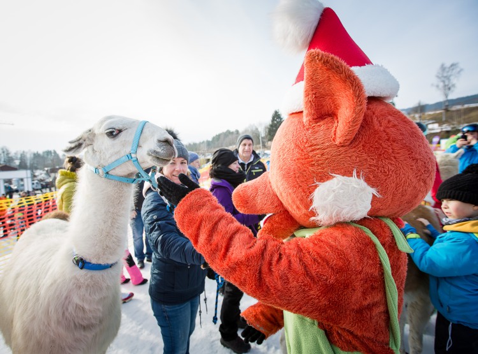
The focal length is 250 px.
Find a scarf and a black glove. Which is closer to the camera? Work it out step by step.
Scarf: pixel (227, 175), depth: about 186.4 cm
Black glove: pixel (176, 189), depth: about 74.4 cm
Compare the depths: 74.4 < 186.4
Closer to the camera: black glove
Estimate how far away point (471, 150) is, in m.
2.502
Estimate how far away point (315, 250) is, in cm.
60.7
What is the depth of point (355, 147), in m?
0.641
